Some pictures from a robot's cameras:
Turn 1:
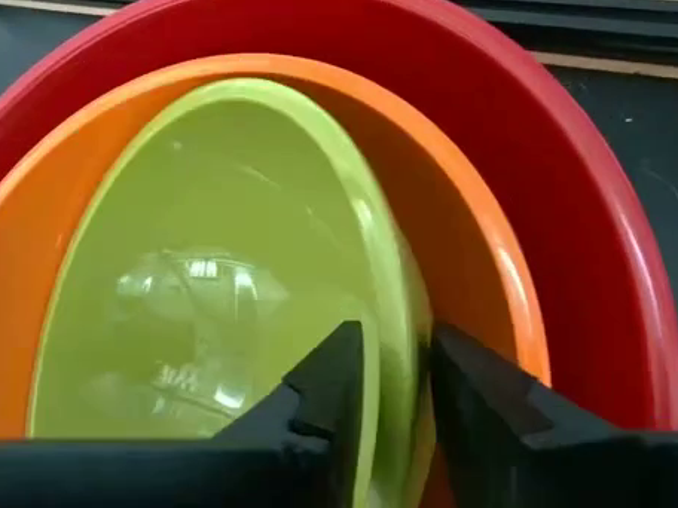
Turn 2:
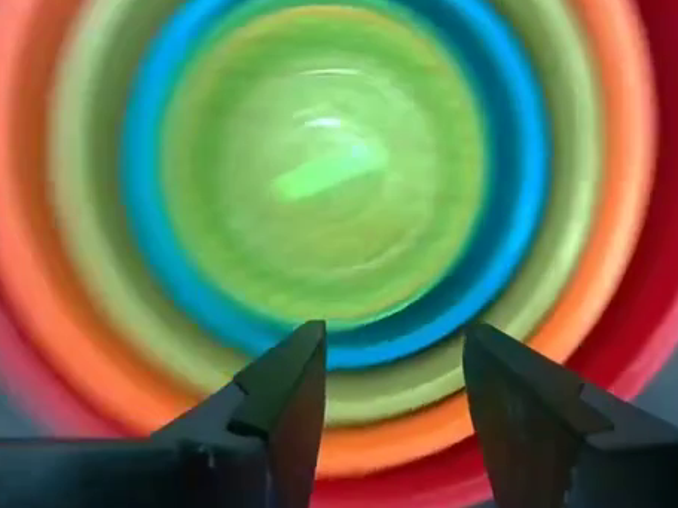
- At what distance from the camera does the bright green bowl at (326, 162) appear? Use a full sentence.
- Along the camera's viewing axis, the bright green bowl at (326, 162) is 20.2cm out.
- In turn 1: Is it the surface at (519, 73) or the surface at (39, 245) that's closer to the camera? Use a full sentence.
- Of the surface at (519, 73) and the surface at (39, 245), the lower depth value goes to the surface at (519, 73).
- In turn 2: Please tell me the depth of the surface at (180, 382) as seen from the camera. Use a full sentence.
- The surface at (180, 382) lies at roughly 18.3cm from the camera.
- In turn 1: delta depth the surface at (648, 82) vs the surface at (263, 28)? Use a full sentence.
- The depth offset of the surface at (648, 82) relative to the surface at (263, 28) is 5.4cm.
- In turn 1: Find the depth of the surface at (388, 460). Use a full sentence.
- The z-distance from the camera to the surface at (388, 460) is 8.9cm.
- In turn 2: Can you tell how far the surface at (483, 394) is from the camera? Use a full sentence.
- Seen from the camera, the surface at (483, 394) lies at a depth of 8.8cm.
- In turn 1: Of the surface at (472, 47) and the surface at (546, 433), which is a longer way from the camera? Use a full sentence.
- For the surface at (472, 47) versus the surface at (546, 433), the deeper object is the surface at (472, 47).
